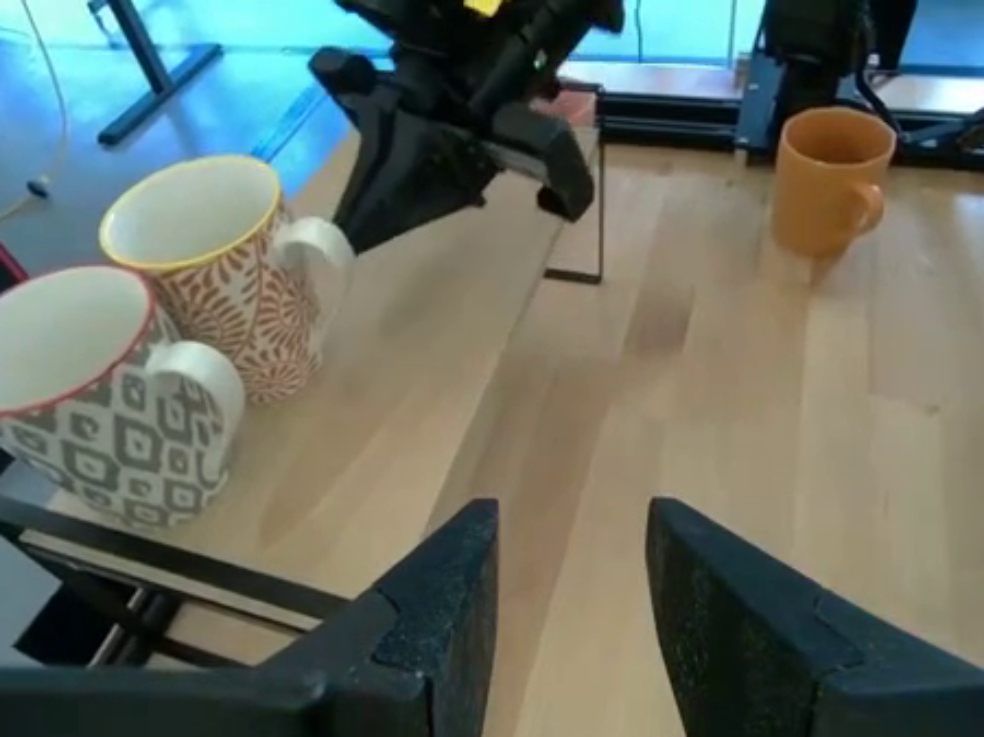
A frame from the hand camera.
> Suppose a hand presses on the camera-view right side of the red-rimmed mug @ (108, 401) and shoves it sideways; will the red-rimmed mug go away from the gripper or toward the gripper?
away from the gripper
> Which half, bottom or top, does the red-rimmed mug occupy after the frame is given a three-quarter turn anticlockwise?
top
> To close the horizontal gap between the handle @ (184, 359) and the gripper by moving only the gripper, should it be shifted right or left?
left
